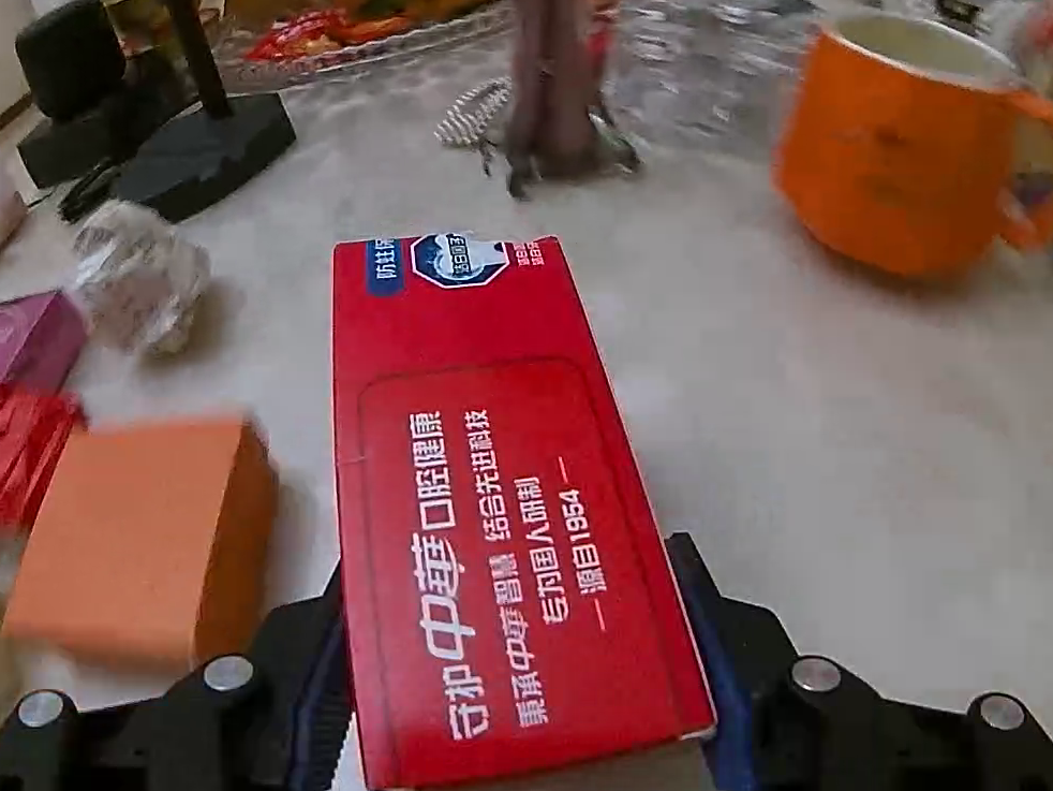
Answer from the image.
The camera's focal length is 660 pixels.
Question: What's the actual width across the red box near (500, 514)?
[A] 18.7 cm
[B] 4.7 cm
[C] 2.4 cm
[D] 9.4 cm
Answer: B

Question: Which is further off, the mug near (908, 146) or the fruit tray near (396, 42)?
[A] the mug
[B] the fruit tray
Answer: B

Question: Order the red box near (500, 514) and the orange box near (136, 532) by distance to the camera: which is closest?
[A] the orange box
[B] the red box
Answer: B

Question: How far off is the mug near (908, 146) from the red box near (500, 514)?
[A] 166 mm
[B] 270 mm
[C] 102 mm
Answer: A

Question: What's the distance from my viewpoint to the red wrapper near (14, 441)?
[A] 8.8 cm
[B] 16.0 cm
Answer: B

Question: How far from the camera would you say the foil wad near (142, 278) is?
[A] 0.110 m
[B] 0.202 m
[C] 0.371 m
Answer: B

